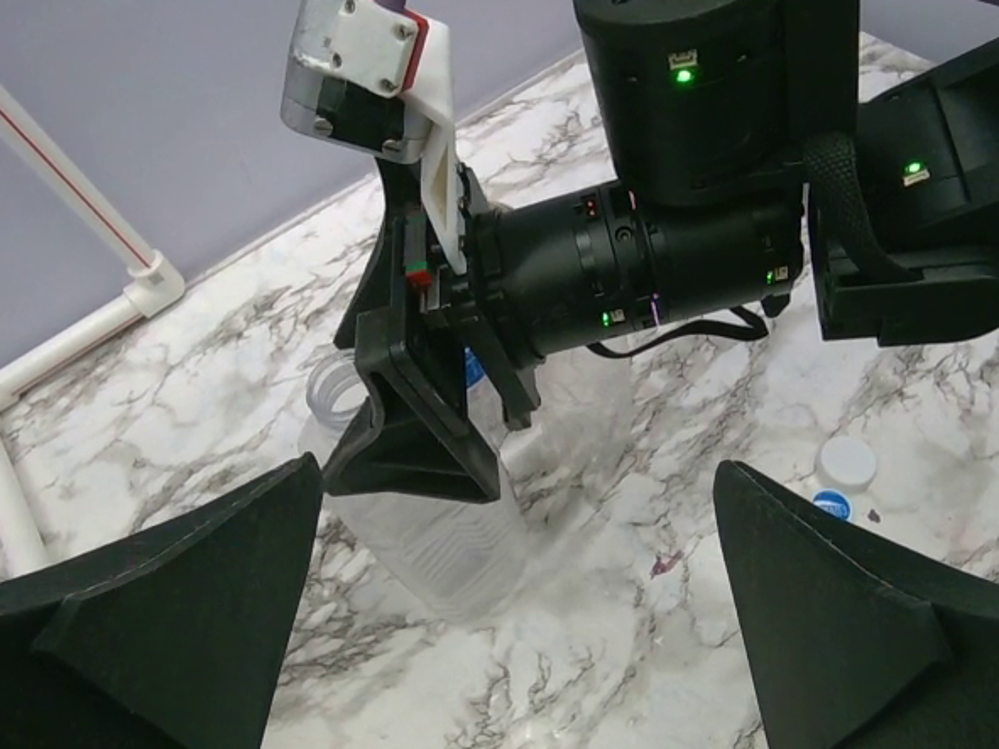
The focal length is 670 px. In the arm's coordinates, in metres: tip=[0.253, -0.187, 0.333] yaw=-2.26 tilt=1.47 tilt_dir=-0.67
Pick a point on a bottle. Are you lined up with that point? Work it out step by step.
Bottle: pixel (457, 553)
Going straight down, the gripper lands at: (594, 706)
Offset right in the picture: about -0.065 m
Offset up in the picture: about 0.060 m
Picture right, in the arm's axes = (cos(yaw), sin(yaw)) = (cos(-2.26), sin(-2.26)) = (-0.636, -0.772)
Picture up, in the arm's axes = (-sin(yaw), cos(yaw)) = (0.772, -0.636)
Move = offset right * picture right + offset up * picture up = -0.065 * (-0.636, -0.772) + 0.060 * (0.772, -0.636) = (0.088, 0.012) m
Target = tip + move = (0.253, -0.187) + (0.088, 0.012) = (0.341, -0.175) m
Distance to move = sqrt(0.088^2 + 0.012^2) = 0.089 m
Lined up (within 0.02 m)? 0.089 >= 0.02, so no
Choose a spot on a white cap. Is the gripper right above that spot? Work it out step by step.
White cap: pixel (847, 467)
Going straight down, the gripper lands at: (594, 706)
Offset right in the picture: about 0.185 m
Offset up in the picture: about 0.148 m
Picture right, in the arm's axes = (cos(yaw), sin(yaw)) = (cos(-2.26), sin(-2.26)) = (-0.636, -0.772)
Picture up, in the arm's axes = (-sin(yaw), cos(yaw)) = (0.772, -0.636)
Move = offset right * picture right + offset up * picture up = 0.185 * (-0.636, -0.772) + 0.148 * (0.772, -0.636) = (-0.003, -0.237) m
Target = tip + move = (0.253, -0.187) + (-0.003, -0.237) = (0.250, -0.424) m
Distance to move = sqrt((-0.003)^2 + (-0.237)^2) = 0.237 m
Lined up (within 0.02 m)? 0.237 >= 0.02, so no
